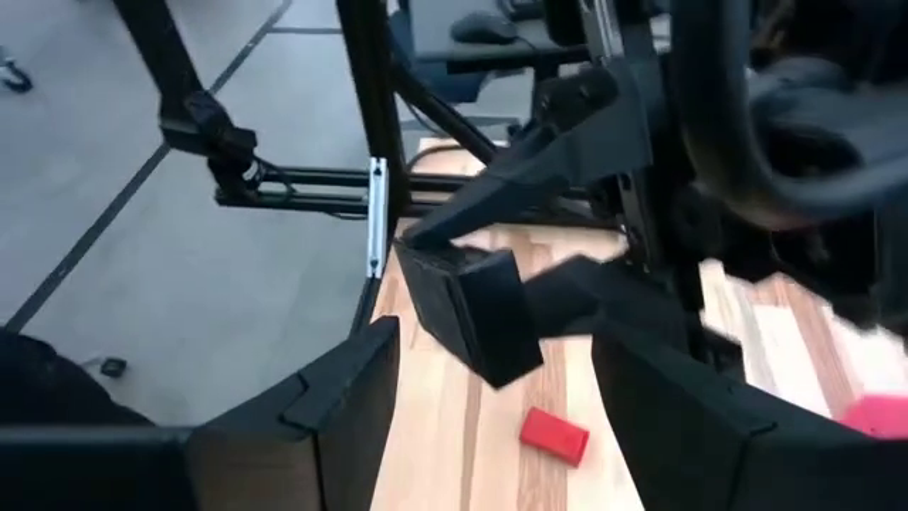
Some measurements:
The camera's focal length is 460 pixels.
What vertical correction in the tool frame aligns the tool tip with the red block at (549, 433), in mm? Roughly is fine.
266 millimeters down.
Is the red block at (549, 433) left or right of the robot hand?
Right.
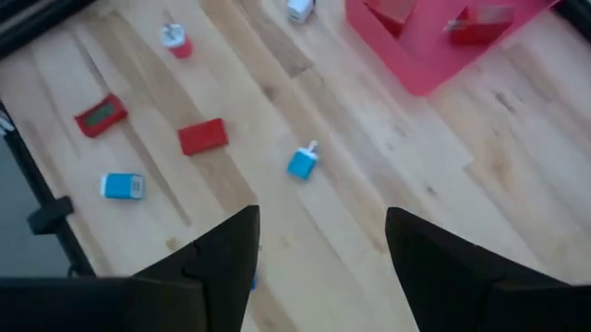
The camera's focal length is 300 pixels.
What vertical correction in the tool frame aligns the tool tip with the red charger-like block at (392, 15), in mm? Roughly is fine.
107 millimeters up.
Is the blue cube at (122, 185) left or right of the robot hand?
Left.
